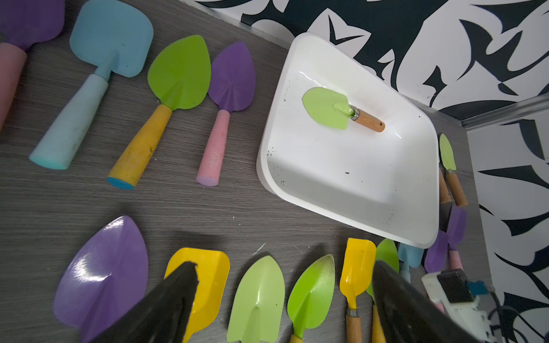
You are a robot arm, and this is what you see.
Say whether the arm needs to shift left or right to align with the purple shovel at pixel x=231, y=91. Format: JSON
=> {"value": "left"}
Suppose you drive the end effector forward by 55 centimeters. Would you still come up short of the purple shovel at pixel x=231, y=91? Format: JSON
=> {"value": false}
